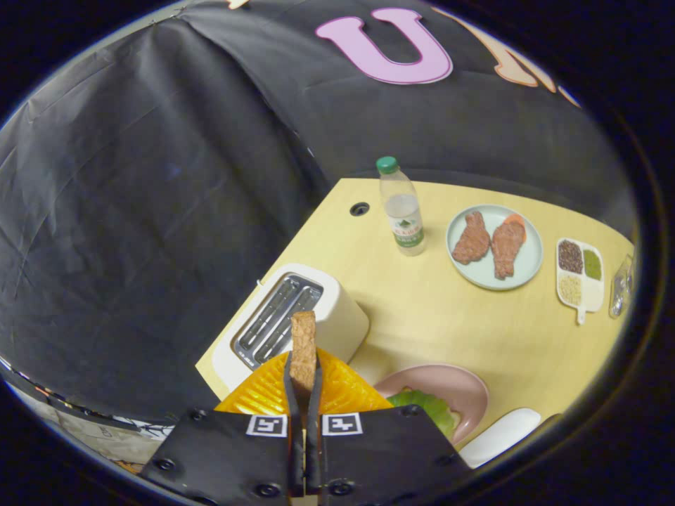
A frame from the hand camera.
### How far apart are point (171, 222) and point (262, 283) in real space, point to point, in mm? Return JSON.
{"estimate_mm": 343}

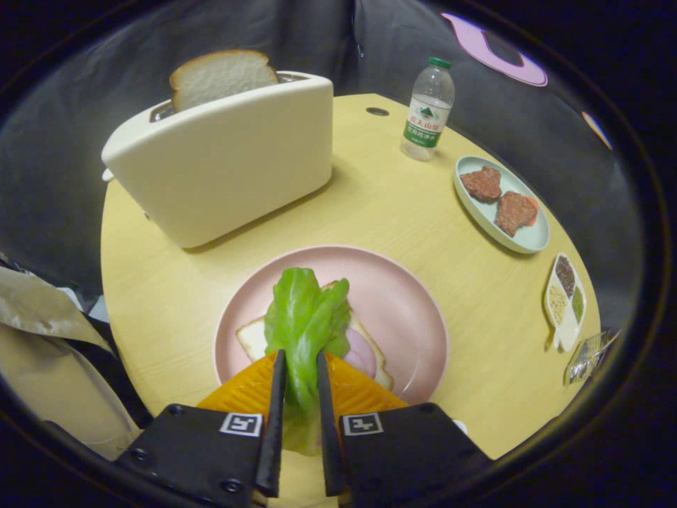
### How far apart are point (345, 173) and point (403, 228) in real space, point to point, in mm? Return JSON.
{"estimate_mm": 122}

